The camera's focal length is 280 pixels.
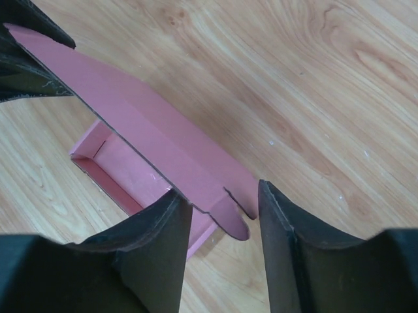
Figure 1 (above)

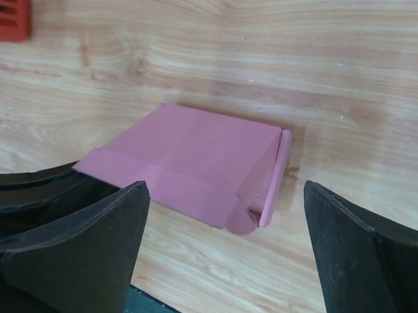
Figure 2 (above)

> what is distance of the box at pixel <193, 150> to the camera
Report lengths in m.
0.208 metres
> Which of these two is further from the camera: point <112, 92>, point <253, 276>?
Point <112, 92>
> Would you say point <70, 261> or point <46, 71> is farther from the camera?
Point <46, 71>
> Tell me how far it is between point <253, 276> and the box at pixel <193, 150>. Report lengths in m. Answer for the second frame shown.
0.154 metres
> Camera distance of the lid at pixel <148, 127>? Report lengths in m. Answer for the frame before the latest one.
0.140 metres
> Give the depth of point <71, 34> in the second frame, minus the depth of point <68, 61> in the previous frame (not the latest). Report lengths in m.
0.207 metres
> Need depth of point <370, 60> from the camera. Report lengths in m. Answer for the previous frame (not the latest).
0.223 metres
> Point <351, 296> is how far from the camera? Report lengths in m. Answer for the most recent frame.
0.089 metres
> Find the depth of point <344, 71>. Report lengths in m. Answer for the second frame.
0.208 metres
